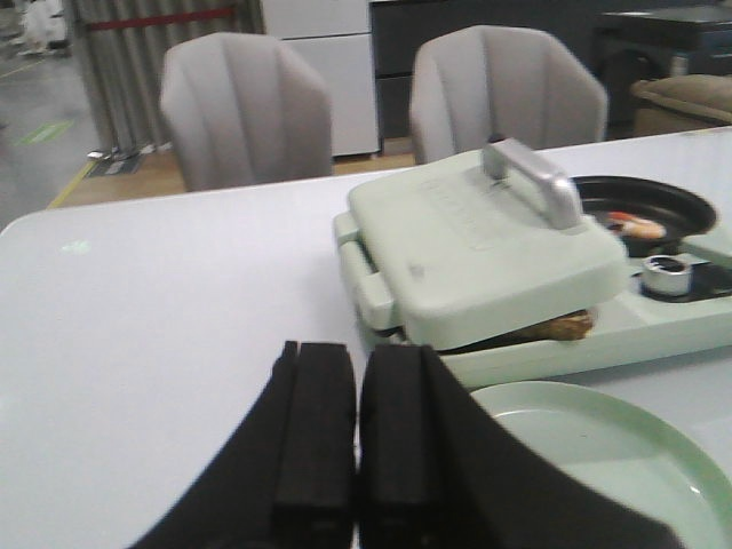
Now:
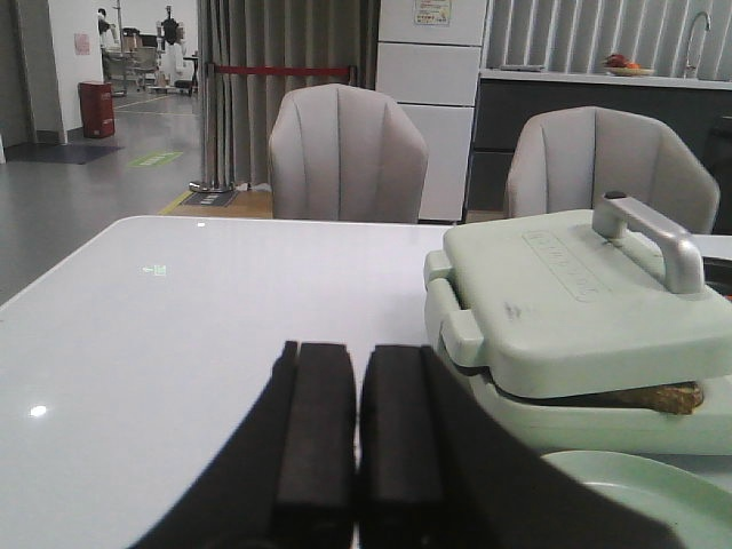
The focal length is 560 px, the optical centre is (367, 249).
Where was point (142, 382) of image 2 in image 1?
[66, 403]
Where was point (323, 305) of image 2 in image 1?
[242, 283]
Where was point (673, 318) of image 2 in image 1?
[557, 254]
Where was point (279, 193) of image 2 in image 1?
[184, 157]
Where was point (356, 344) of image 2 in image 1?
[280, 319]
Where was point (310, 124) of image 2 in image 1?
[201, 80]
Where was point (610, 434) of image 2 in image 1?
[516, 367]
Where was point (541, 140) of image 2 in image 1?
[435, 68]
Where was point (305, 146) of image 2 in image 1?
[201, 105]
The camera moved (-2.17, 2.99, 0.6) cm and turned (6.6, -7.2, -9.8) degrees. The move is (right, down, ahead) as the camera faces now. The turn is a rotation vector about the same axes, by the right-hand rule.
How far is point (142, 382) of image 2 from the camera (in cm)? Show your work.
In image 1: (66, 403)
Lens distortion: small
Corrected for the turn = (66, 403) rotated by (-6.6, 7.2, 9.8) degrees = (117, 416)
Parallax in y = 416 - 382 = 34 px
Pixels from centre = 416 - 249 = 167 px
Depth = (focal length * move down - pixels from centre * move ahead) / parallax = (560 * 2.99 - 167 * 0.6) / 34 = (1674.4 - 100.2) / 34 = 1574.2 / 34 = 46.3 cm
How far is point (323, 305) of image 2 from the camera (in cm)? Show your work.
In image 1: (242, 283)
Lens distortion: small
Corrected for the turn = (242, 283) rotated by (-6.6, 7.2, 9.8) degrees = (304, 331)
Parallax in y = 331 - 305 = 26 px
Pixels from centre = 331 - 249 = 82 px
Depth = (focal length * move down - pixels from centre * move ahead) / parallax = (560 * 2.99 - 82 * 0.6) / 26 = (1674.4 - 49.2) / 26 = 1625.2 / 26 = 62.5 cm
